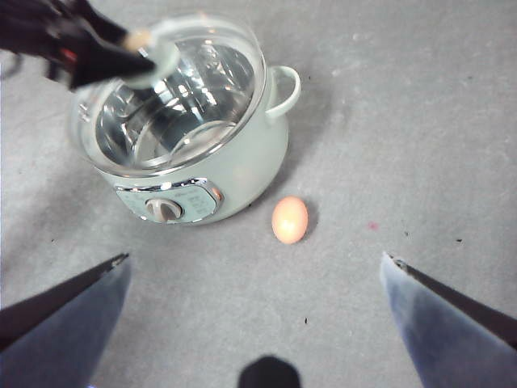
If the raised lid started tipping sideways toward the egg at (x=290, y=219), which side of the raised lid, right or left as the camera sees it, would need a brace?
Right.

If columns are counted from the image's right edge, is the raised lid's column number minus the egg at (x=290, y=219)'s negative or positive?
Positive.

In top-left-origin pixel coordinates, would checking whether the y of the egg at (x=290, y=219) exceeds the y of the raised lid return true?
Yes.

